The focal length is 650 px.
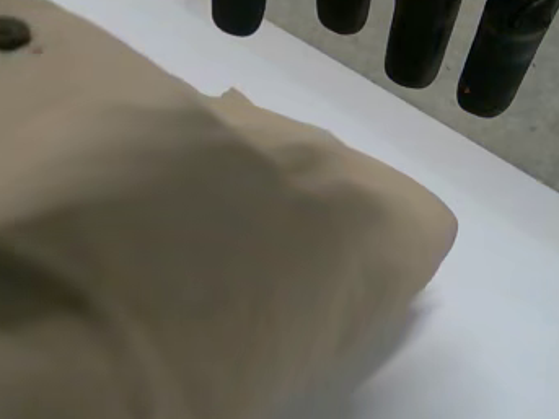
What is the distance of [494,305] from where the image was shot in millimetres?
338

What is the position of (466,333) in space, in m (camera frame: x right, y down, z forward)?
(0.085, 0.057, 0.298)

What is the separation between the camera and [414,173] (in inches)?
19.37

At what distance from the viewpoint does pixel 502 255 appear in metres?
0.41

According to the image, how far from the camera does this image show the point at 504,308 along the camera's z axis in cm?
33.8

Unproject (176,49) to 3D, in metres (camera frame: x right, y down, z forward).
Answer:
(-0.086, -0.133, 0.540)

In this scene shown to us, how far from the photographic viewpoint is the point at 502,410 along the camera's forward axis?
25.5 cm

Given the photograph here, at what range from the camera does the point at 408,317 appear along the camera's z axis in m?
0.29

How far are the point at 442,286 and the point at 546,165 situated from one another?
348 mm

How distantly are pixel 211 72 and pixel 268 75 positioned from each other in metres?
0.07

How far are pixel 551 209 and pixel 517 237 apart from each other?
12.5 cm

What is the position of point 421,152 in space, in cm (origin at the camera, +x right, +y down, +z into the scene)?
(11.7, -4.7, 55.6)

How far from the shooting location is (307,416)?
0.20 m

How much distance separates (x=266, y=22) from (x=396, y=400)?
657mm

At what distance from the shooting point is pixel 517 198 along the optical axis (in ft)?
1.80

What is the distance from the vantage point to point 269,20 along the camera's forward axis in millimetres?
837
